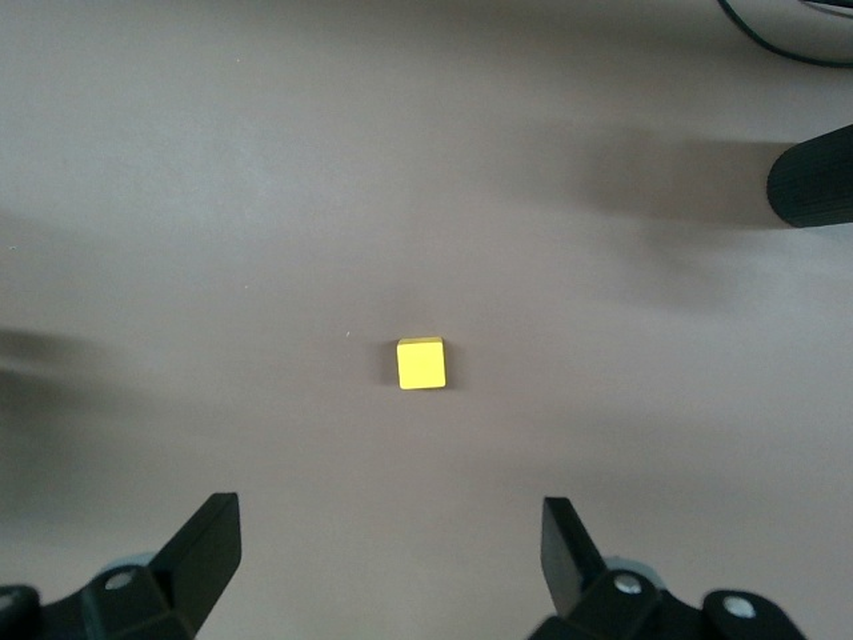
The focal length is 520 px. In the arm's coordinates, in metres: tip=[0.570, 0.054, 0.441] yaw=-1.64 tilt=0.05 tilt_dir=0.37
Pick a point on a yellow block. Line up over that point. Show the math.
Yellow block: at (420, 363)
Where the gripper would land: (424, 351)
Offset right in the picture ~ -0.004 m
Offset up in the picture ~ -0.012 m
Picture right, in the arm's axes = (cos(yaw), sin(yaw)) = (cos(-1.64), sin(-1.64)) = (-0.069, -0.998)
Picture up, in the arm's axes = (-sin(yaw), cos(yaw)) = (0.998, -0.069)
Move = offset right * picture right + offset up * picture up = -0.004 * (-0.069, -0.998) + (-0.012) * (0.998, -0.069) = (-0.012, 0.005) m
Target = tip + move = (0.570, 0.054) + (-0.012, 0.005) = (0.558, 0.059) m
Length of the move = sqrt((-0.012)**2 + 0.005**2) = 0.013 m
Already lined up (within 0.02 m)? 0.013 < 0.02, so yes
